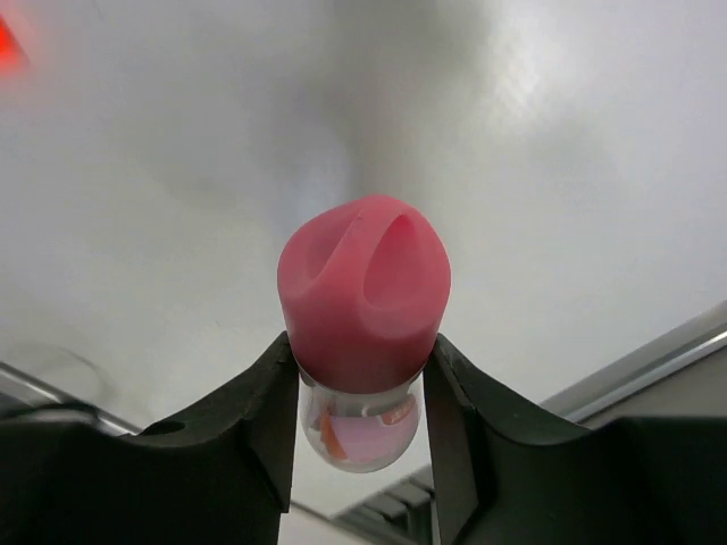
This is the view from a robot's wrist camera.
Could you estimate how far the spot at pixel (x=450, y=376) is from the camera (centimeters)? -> 10.5 centimetres
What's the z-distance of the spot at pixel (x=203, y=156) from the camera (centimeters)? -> 20.1 centimetres
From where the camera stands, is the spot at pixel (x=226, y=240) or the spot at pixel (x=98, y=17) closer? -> the spot at pixel (x=98, y=17)
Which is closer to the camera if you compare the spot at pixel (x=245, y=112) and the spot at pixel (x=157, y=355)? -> the spot at pixel (x=245, y=112)
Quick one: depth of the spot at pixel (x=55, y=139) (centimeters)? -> 19.8 centimetres
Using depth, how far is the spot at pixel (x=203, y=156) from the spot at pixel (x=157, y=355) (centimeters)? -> 14.0 centimetres
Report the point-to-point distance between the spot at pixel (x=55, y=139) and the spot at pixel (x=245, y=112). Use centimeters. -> 8.9 centimetres
